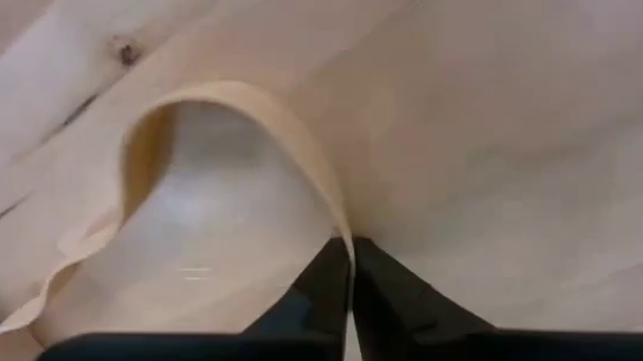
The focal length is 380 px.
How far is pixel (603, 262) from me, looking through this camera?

~10.4 centimetres

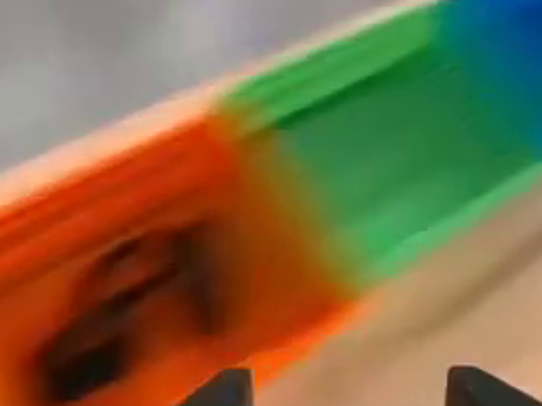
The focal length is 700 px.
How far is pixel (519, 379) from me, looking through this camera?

~35.9 centimetres

